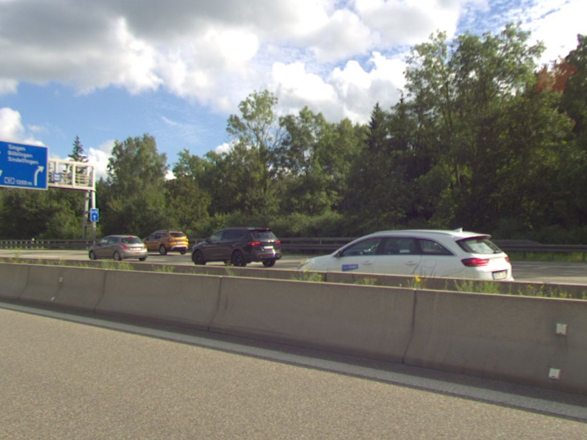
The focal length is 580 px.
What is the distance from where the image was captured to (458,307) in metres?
6.13

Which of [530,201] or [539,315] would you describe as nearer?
[539,315]

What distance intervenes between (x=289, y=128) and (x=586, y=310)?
44.5 m

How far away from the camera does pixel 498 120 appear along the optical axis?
36400 millimetres

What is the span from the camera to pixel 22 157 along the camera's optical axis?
5644 cm

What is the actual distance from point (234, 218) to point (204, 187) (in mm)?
29412

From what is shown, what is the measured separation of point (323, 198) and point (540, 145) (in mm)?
17474

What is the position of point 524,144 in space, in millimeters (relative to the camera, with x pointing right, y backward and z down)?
(14287, -35126, -4529)

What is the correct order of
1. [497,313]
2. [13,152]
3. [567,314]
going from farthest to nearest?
1. [13,152]
2. [497,313]
3. [567,314]

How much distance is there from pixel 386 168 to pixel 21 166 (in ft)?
120

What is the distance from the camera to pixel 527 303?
18.5 ft

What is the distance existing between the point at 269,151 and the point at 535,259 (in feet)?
138

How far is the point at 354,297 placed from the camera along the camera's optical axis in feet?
23.3

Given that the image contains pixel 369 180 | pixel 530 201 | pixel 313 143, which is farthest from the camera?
pixel 313 143

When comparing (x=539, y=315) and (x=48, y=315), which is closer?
(x=539, y=315)

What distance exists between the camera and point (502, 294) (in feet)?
23.2

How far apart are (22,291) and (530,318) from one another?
11879 millimetres

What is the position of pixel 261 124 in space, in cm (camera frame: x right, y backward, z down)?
(-301, -5642, -906)

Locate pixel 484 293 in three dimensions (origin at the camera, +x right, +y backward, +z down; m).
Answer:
(2.04, -6.06, 0.76)

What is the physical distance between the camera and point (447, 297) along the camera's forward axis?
6.25 metres

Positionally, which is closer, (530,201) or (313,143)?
(530,201)

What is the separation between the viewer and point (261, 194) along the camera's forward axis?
55.8 meters

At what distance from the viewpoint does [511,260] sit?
9.01m
